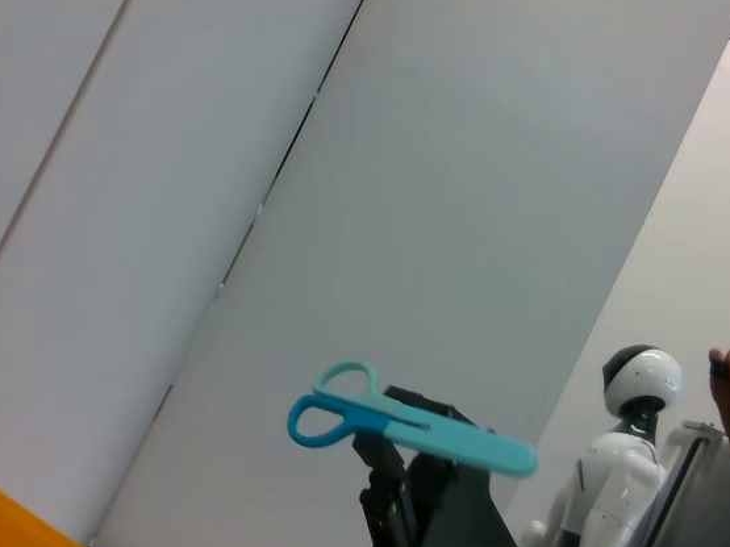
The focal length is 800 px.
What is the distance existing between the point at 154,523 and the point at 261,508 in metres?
0.123

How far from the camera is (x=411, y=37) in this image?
0.936 m

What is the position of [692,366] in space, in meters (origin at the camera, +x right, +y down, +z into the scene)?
(1.109, 0.316, 2.771)

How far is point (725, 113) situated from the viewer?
290.6cm

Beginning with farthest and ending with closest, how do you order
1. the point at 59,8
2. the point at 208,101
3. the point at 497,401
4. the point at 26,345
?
the point at 497,401 > the point at 208,101 > the point at 26,345 > the point at 59,8

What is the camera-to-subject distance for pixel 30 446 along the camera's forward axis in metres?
0.683

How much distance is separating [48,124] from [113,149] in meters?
0.080

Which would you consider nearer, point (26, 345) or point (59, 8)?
point (59, 8)

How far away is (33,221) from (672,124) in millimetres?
649

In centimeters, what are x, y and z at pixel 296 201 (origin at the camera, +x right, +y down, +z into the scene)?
(-7.9, -8.3, 92.8)

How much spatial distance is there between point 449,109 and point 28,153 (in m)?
0.512

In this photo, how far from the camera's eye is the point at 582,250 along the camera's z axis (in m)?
0.866

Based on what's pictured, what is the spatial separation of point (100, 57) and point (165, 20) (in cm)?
7.2

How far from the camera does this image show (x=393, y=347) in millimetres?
885

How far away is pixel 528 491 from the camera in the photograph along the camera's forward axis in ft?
8.910

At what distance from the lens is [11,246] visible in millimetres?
547

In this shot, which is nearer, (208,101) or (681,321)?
(208,101)

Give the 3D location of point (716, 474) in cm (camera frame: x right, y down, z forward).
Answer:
(82.7, 47.4, 192.4)

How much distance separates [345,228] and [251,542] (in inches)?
14.36

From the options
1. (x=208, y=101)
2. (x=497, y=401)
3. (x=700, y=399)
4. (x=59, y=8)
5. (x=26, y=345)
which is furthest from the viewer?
(x=700, y=399)

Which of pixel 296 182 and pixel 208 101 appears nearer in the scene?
pixel 208 101

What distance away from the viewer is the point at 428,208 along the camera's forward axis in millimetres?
901

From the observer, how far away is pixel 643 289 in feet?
9.282
